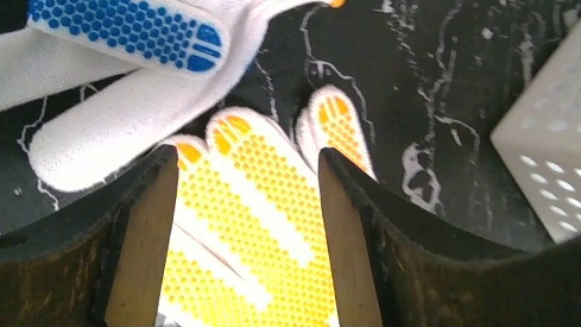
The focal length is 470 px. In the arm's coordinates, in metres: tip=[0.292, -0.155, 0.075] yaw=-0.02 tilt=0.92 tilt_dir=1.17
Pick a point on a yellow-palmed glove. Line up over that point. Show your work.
Yellow-palmed glove: pixel (247, 287)
Where the gripper would land: (191, 136)
Offset right in the image ≈ 0.024 m
Offset up in the image ≈ -0.069 m
Image right, in the arm's axes = (cos(yaw), sin(yaw)) = (cos(-0.02), sin(-0.02)) = (1.000, -0.020)
Image up, in the arm's axes = (-sin(yaw), cos(yaw)) = (0.020, 1.000)
Move = offset right · image right + offset up · image up = 0.024 · (1.000, -0.020) + (-0.069) · (0.020, 1.000) = (0.023, -0.069) m
New position = tip + move = (0.292, -0.155) + (0.023, -0.069) = (0.315, -0.224) m
Length of the move = √(0.023² + (-0.069)²) = 0.073 m
Lined up already (within 0.02 m)? 0.073 ≥ 0.02, so no
